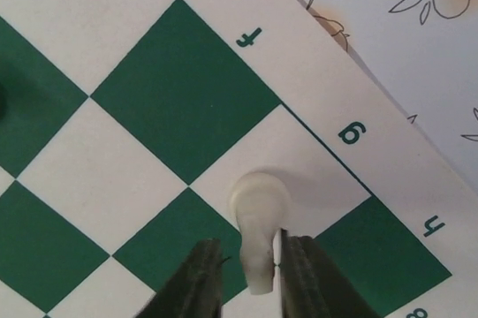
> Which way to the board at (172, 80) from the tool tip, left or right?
left
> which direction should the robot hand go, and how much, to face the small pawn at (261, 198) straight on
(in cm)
0.1 right; 0.8 up
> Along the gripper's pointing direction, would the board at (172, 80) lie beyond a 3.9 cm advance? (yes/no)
no
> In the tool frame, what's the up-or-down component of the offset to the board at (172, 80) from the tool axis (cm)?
3.9 up
